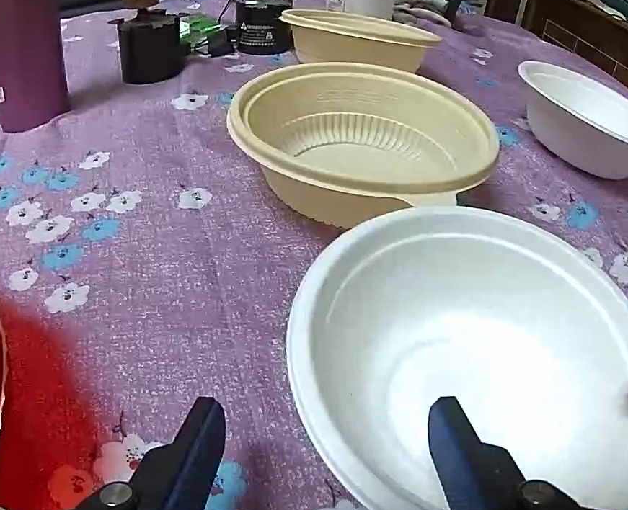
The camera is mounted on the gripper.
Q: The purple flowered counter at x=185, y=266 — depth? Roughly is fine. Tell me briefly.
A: The purple flowered counter at x=185, y=266 lies at roughly 20 cm from the camera.
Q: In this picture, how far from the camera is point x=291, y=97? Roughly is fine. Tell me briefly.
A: Seen from the camera, point x=291, y=97 lies at a depth of 27 cm.
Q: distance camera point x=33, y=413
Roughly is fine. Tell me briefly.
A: From the viewpoint of this photo, point x=33, y=413 is 14 cm away.
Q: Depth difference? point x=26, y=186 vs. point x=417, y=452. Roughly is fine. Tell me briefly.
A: Compared with point x=417, y=452, point x=26, y=186 is farther from the lens by 10 cm.
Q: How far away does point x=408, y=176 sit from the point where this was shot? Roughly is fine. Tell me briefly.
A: In camera coordinates, point x=408, y=176 has a depth of 27 cm.
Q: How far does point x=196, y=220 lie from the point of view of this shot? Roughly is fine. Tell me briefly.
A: The depth of point x=196, y=220 is 23 cm.
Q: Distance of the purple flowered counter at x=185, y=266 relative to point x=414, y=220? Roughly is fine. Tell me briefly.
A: The real-world distance between point x=414, y=220 and the purple flowered counter at x=185, y=266 is approximately 11 cm.
